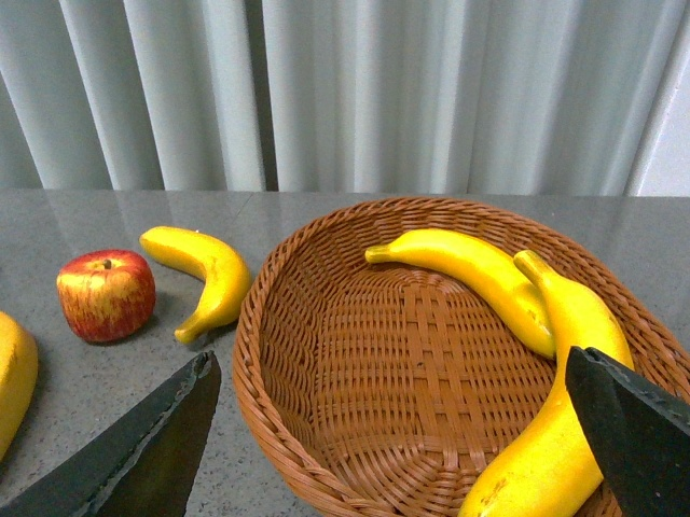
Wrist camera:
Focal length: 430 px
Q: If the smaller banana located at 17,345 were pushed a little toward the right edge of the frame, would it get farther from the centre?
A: No.
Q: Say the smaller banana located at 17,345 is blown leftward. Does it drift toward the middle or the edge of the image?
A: The edge.
